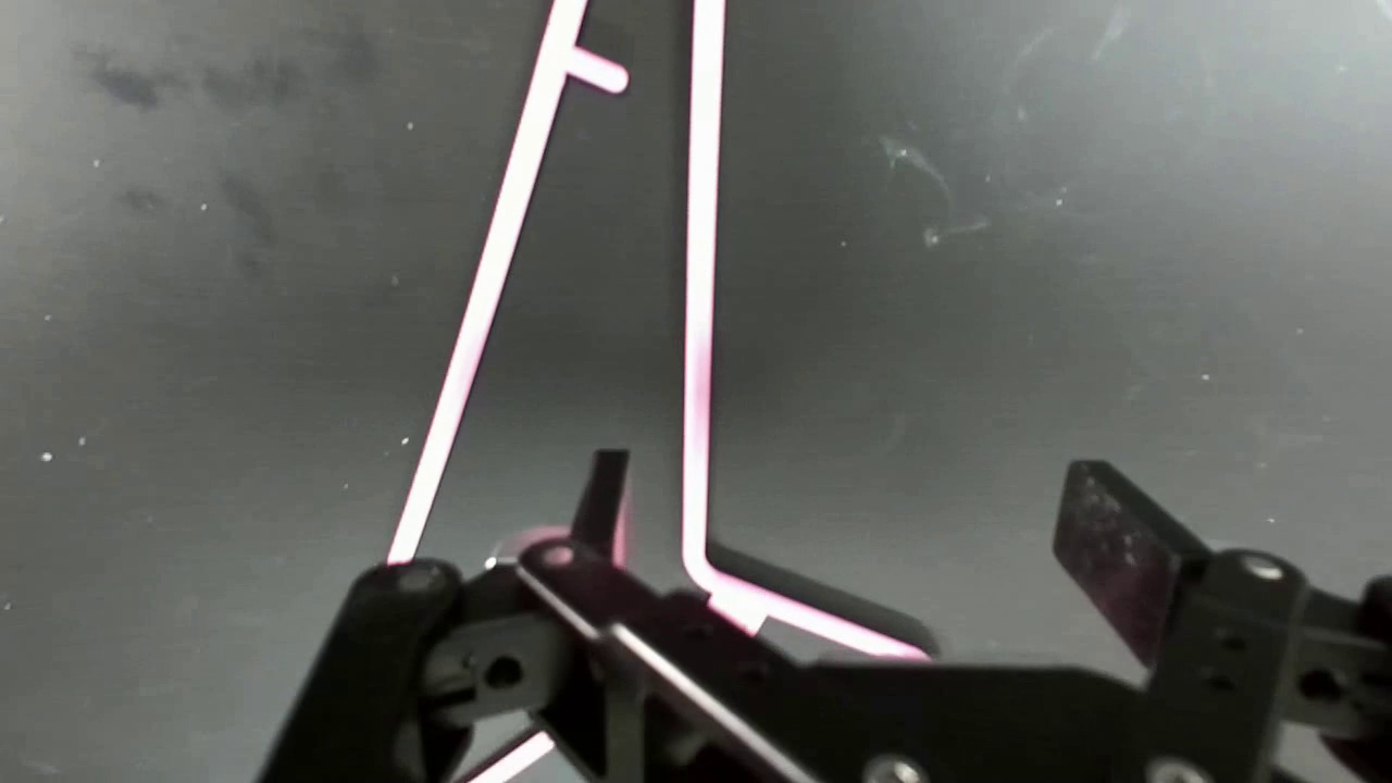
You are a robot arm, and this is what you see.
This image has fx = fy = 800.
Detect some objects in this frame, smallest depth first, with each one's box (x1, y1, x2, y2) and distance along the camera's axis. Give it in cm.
1. pink plastic rod: [387, 0, 587, 563]; 20.3 cm
2. pink plastic rod: [682, 0, 927, 659]; 26.9 cm

